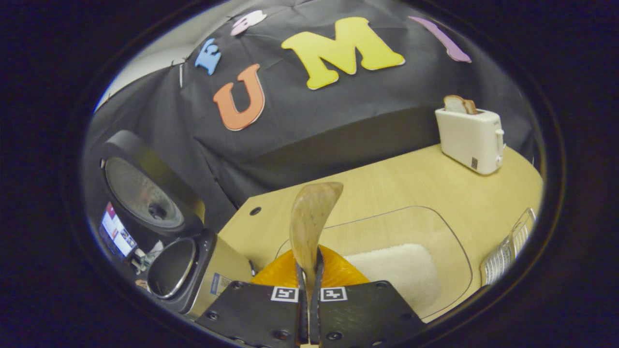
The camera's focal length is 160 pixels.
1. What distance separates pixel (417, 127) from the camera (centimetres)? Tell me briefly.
The camera sees pixel (417, 127) at a depth of 40.7 centimetres.
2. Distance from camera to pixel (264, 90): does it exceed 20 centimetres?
yes
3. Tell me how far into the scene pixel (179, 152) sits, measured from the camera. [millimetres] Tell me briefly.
The distance between the lens and pixel (179, 152) is 687 millimetres.
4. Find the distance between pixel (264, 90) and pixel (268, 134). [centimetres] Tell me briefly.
The segment joining pixel (264, 90) and pixel (268, 134) has a length of 21.5 centimetres.
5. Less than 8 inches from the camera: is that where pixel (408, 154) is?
no
